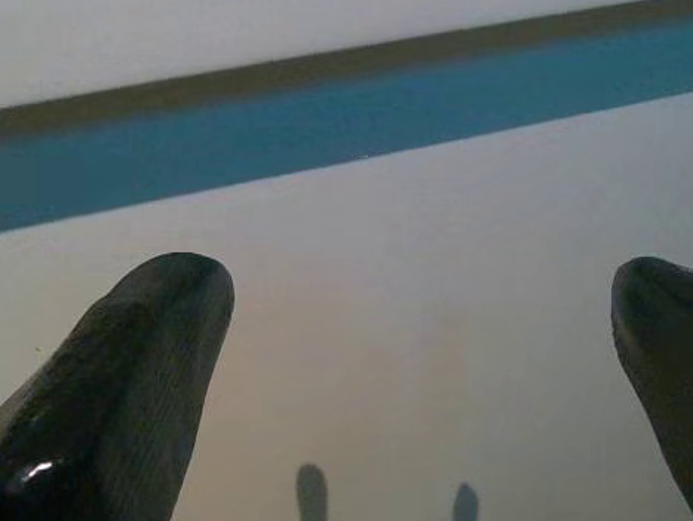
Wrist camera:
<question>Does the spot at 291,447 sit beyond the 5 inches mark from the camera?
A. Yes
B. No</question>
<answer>A. Yes</answer>
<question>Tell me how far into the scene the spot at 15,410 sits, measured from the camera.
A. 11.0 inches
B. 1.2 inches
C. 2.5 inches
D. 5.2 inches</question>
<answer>C. 2.5 inches</answer>
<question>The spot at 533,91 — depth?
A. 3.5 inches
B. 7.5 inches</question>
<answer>B. 7.5 inches</answer>
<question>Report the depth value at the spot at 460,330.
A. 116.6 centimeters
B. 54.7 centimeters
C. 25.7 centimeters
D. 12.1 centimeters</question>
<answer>C. 25.7 centimeters</answer>
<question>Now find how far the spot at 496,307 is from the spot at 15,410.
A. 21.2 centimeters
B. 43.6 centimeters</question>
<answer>A. 21.2 centimeters</answer>
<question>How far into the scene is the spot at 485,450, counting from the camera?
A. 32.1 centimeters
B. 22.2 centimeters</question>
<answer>A. 32.1 centimeters</answer>
